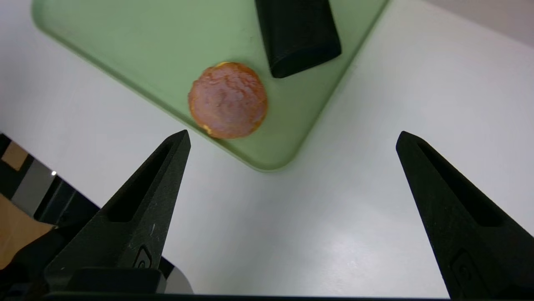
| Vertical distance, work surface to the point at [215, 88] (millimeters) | 60 |
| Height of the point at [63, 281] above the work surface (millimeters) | 231 |
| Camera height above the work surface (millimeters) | 279 |
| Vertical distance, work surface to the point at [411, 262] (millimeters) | 0 |
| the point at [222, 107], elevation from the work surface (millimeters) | 59 |
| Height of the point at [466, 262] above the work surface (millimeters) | 197 |
